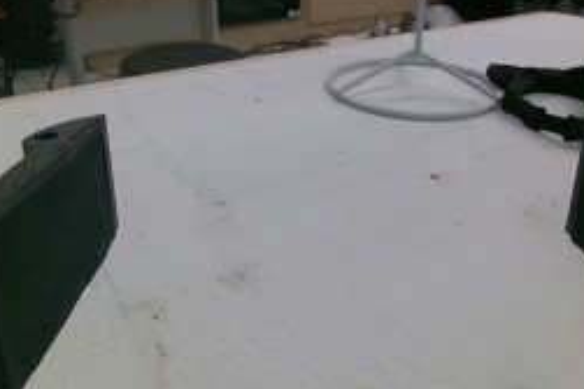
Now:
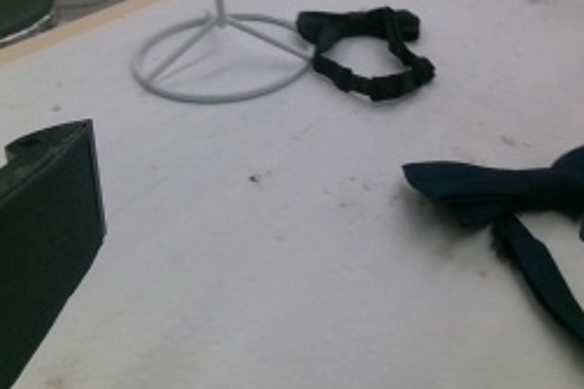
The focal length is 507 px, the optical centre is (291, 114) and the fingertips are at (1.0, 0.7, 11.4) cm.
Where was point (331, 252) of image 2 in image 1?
[512, 246]
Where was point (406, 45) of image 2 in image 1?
out of view
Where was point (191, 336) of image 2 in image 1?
[365, 274]
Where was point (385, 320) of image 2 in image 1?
[570, 311]
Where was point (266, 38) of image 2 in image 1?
[457, 75]
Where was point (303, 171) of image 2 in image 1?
[486, 180]
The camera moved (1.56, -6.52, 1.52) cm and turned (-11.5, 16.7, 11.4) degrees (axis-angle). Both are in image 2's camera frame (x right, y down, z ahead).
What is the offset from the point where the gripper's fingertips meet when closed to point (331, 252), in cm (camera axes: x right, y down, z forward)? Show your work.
In image 1: (512, 246)
Lens distortion: small
Without the rotation = (512, 246) rotated by (11.5, -16.7, -11.4) degrees = (359, 108)
Shift in y = 108 - 252 = -144 px
Pixels from centre = 108 - 114 = -6 px
Depth = (focal length × move down - pixels from centre × move ahead) / shift = (507 × (-6.52) - (-6) × 1.52) / (-144) = (-3305.64 - (-9.12)) / (-144) = -3296.52 / (-144) = 22.9 cm
Right of the camera = (x - centre x) × depth / focal length = (331 - 291) × 22.9 / 507 = 1.8 cm
Down from the camera = (y - centre y) × depth / focal length = (252 - 114) × 22.9 / 507 = 6.2 cm
Offset = (right, down, depth) - fingertips = (1.8, 6.2, 22.9) - (1.0, 0.7, 11.4) = (0.8, 5.5, 11.5) cm
Is that point where the fingertips would close? no
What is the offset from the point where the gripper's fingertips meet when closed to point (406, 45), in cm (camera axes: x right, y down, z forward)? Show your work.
In image 1: out of view, so can't triangulate
Estimated depth ≈ 35.8 cm
Right of the camera = (x - centre x) × depth / focal length = (406 - 291) × 35.8 / 507 = 8.1 cm
Down from the camera = (y - centre y) × depth / focal length = (45 - 114) × 35.8 / 507 = -4.9 cm
Offset = (right, down, depth) - fingertips = (8.1, -4.9, 35.8) - (1.0, 0.7, 11.4) = (7.1, -5.6, 24.4) cm
Is that point where the fingertips would close? no
